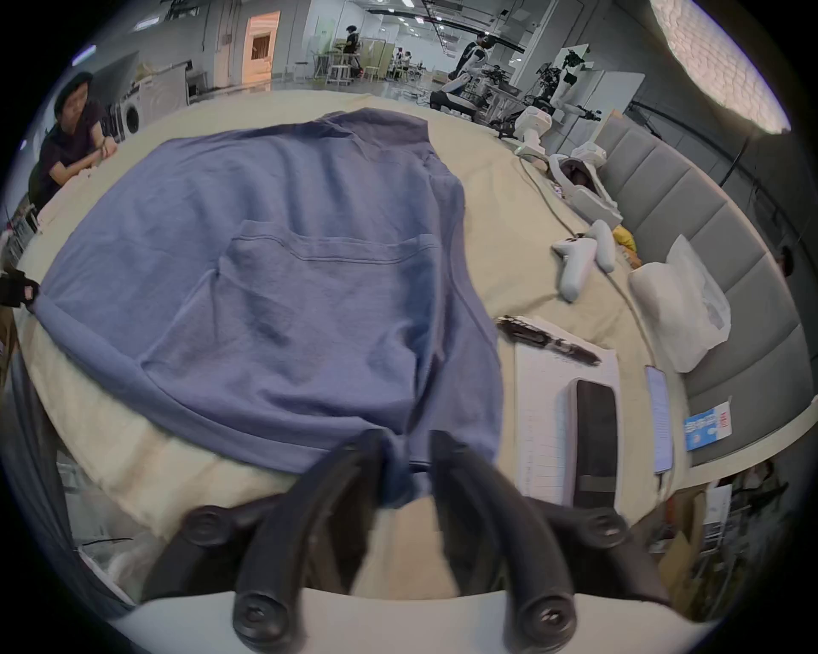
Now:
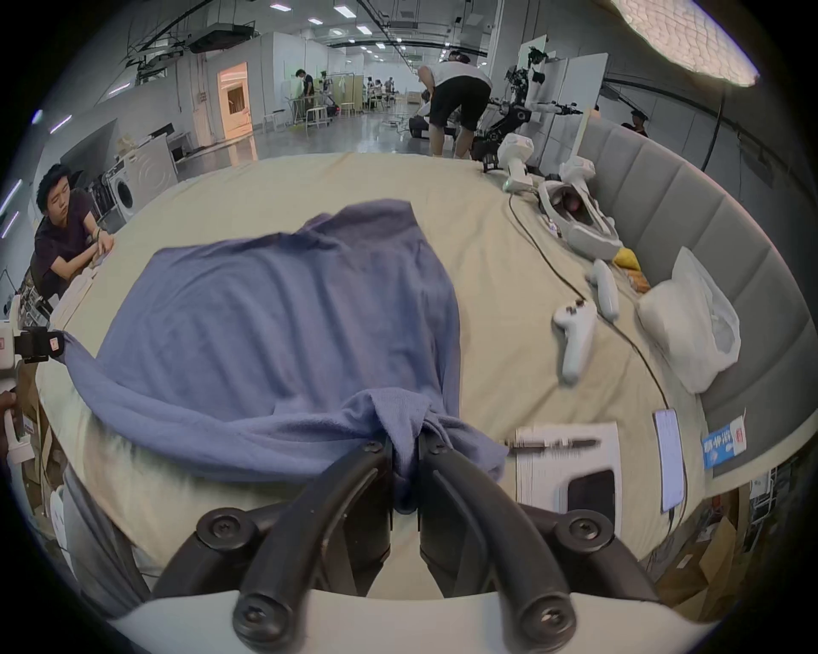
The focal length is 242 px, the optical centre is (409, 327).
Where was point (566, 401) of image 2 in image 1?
[564, 313]
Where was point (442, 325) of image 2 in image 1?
[445, 206]
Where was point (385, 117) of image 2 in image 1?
[407, 88]
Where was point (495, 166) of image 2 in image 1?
[510, 135]
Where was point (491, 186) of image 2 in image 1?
[503, 148]
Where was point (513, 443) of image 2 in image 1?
[512, 321]
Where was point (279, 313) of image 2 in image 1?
[279, 175]
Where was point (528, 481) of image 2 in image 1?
[529, 377]
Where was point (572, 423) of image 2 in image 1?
[571, 333]
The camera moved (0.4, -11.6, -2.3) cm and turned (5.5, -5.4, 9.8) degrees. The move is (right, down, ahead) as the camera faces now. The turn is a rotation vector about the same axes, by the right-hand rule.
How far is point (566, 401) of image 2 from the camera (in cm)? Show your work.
In image 1: (564, 313)
Lens distortion: too large to triangulate
Estimated depth ≈ 24.4 cm
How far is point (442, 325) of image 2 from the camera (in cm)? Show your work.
In image 1: (445, 206)
Lens distortion: too large to triangulate
Estimated depth ≈ 27.7 cm
